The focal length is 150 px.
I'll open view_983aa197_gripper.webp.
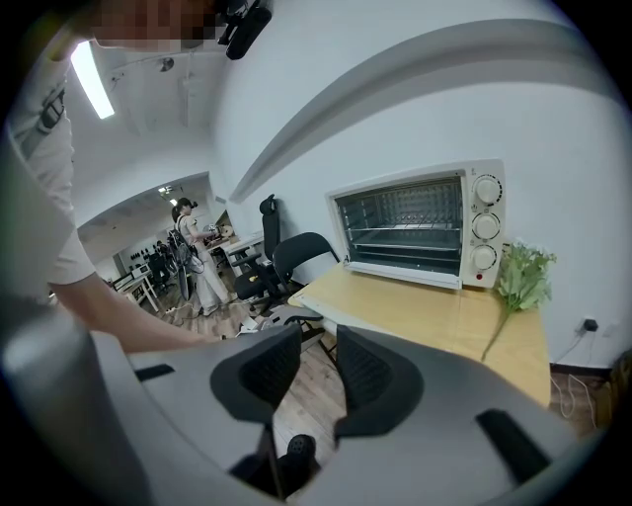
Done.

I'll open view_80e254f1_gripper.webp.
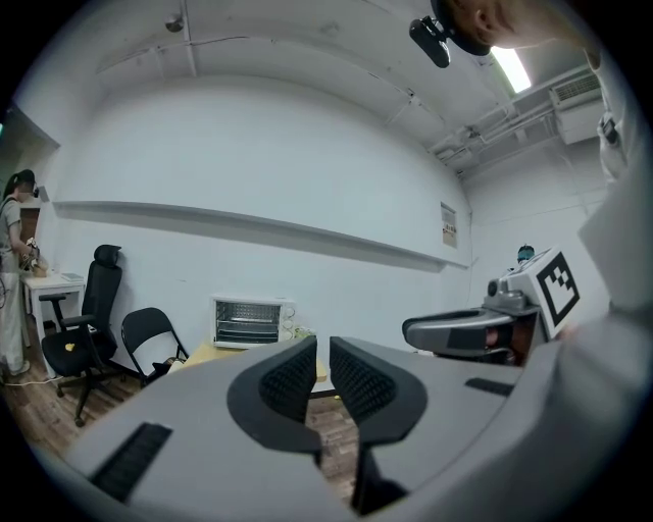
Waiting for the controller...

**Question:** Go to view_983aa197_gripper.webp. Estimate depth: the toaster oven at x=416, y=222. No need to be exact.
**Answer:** about 51 cm

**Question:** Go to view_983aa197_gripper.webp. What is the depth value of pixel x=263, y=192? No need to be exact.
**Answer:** about 161 cm

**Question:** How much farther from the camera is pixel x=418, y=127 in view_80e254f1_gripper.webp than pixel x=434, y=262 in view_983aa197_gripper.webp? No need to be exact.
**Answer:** 115 cm

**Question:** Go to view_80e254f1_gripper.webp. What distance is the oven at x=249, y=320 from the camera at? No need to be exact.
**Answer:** about 90 cm

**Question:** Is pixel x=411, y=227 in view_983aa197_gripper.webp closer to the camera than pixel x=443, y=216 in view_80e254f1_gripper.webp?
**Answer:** yes

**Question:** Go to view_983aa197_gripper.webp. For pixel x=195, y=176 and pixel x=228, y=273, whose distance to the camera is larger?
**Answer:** pixel x=228, y=273

